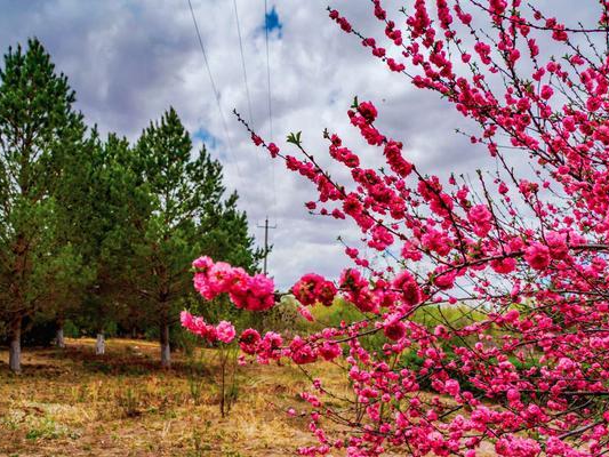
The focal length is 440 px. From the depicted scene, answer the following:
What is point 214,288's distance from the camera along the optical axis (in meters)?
1.53

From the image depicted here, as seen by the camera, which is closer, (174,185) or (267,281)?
(267,281)

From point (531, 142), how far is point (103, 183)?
15.3m

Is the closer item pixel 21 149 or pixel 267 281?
pixel 267 281

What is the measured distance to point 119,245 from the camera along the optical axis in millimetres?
13751

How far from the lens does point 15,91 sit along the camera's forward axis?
13106 millimetres

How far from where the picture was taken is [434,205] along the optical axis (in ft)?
7.59

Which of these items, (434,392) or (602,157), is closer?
(602,157)

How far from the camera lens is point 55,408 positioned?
317 inches

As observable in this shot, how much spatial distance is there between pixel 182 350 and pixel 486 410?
65.2 feet

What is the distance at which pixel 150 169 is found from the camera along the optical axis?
15.1 metres

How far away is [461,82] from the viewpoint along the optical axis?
11.7ft

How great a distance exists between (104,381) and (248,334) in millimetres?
11576

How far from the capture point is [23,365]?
570 inches

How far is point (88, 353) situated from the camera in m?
18.0

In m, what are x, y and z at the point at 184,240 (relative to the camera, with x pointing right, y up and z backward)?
(-3.62, -0.36, -13.48)

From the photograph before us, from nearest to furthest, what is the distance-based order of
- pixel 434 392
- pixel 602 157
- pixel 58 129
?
pixel 602 157 → pixel 434 392 → pixel 58 129

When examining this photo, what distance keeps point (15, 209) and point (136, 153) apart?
15.4 ft

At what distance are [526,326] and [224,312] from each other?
294 inches

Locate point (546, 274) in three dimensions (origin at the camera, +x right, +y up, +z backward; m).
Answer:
(2.10, -0.40, -3.75)

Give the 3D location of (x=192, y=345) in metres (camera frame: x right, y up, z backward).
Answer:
(-3.38, -3.55, -13.47)

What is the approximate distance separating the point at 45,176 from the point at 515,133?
13489 mm

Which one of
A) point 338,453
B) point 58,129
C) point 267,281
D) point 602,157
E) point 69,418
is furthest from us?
point 58,129
